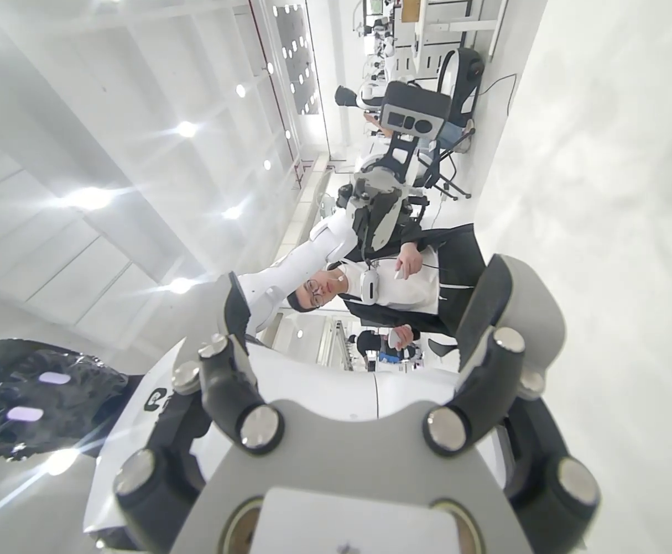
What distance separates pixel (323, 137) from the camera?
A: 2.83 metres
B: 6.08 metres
B

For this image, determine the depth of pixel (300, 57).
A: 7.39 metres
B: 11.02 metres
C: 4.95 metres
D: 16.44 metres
C

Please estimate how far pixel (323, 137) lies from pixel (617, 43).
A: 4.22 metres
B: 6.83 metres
B

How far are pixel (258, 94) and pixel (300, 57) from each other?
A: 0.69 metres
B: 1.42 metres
B

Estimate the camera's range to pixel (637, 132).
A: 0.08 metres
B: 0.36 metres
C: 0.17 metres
C

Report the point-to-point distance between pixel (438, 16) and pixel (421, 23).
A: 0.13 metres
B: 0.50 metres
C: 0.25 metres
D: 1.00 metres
D

